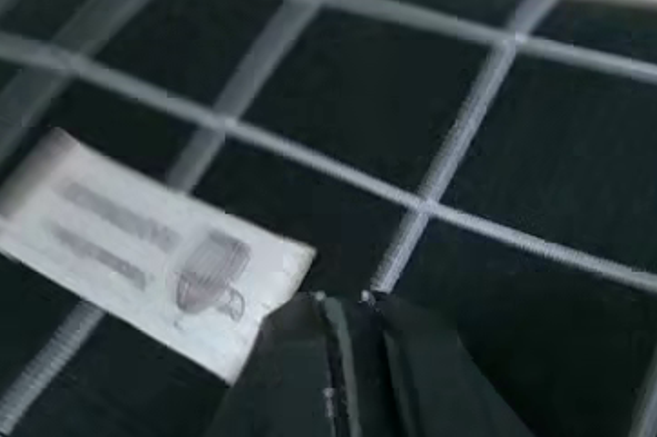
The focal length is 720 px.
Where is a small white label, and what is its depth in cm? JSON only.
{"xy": [180, 269], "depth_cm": 11.7}
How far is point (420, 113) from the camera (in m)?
0.124
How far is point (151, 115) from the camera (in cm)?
13.9
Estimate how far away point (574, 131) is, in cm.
11.5
